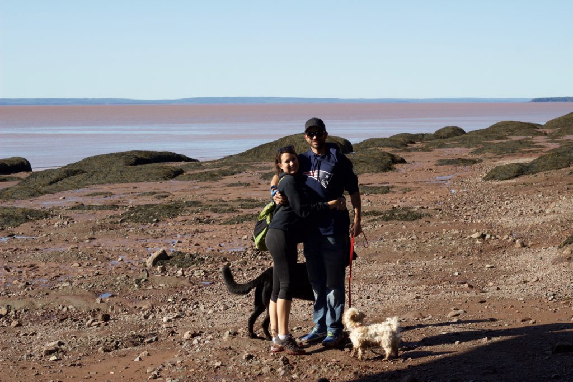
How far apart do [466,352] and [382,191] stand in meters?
13.6

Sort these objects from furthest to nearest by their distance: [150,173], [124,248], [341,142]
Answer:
[341,142], [150,173], [124,248]

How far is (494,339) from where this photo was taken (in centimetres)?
690

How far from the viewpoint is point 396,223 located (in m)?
14.6

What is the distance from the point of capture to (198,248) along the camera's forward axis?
44.6 feet

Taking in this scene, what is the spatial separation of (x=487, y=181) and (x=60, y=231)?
1197 centimetres

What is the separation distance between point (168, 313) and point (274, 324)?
3.00 meters

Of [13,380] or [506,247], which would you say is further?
[506,247]

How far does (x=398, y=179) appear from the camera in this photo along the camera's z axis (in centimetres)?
2338

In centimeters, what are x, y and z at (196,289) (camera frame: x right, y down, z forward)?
(-135, 149, 1063)

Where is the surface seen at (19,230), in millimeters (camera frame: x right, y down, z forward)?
(-6190, 922, 16422)

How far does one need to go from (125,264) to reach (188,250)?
1.35 meters

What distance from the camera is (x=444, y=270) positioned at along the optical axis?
10.4m

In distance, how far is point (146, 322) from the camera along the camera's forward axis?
30.0ft

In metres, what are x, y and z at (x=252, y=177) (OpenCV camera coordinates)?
(-1.27, -0.50, 26.17)

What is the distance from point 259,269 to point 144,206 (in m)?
8.37

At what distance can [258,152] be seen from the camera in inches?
1328

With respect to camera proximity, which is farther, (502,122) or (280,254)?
(502,122)

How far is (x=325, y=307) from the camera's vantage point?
6898 mm

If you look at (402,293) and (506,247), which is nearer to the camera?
(402,293)

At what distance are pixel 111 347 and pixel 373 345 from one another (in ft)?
10.5

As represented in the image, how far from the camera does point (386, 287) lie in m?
9.68

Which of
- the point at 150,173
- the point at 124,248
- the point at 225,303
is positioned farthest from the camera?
the point at 150,173
